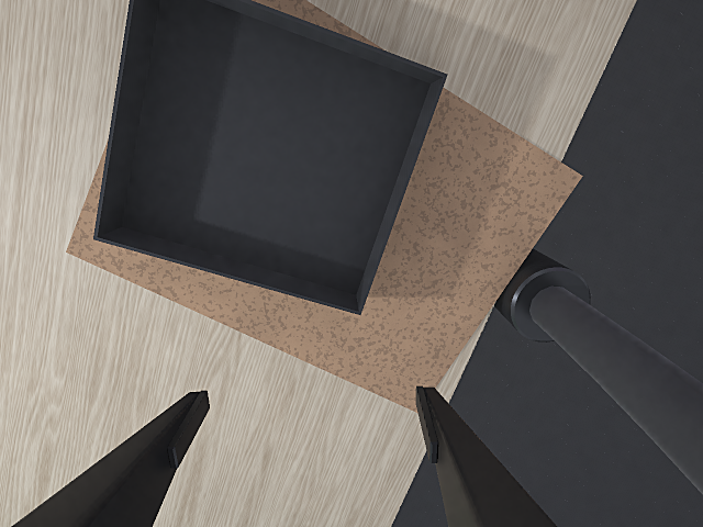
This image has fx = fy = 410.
Q1. What's the camera depth reading for the tray located at <260, 147>? Report lengths in centimeters. Round it.
A1. I'd say 40 cm.

Q2. What's the distance from my viewpoint to the spot at pixel <352, 294>? Report lengths in centimeters. Round it.
A2. Looks like 45 cm.

Q3. At what distance from the camera does the spot at pixel <484, 200> appear? Report lengths in centimeters. Round it.
A3. Estimated at 43 cm.

Q4. Does the spot at pixel <297, 223> or the spot at pixel <283, 447> sit farther from the camera?
A4. The spot at pixel <283, 447> lies farther out.

Q5. Along the viewing direction, how far away is the spot at pixel <272, 121>? Report lengths in centimeters. Round it.
A5. It's about 40 cm away.

Q6. Tell me how far into the scene the spot at pixel <333, 143> sits, measured from the camera. Report lengths in centimeters. Round it.
A6. Around 40 cm.

Q7. I need the actual distance from the tray located at <260, 147> to the spot at pixel <297, 223>, not the on-screen one. Report lengths in centimeters. Round it.
A7. Around 8 cm, point to point.

Q8. Tell me the distance between the camera and the spot at pixel <36, 225>. Report lengths in centimeters. Round it.
A8. Close to 42 cm.

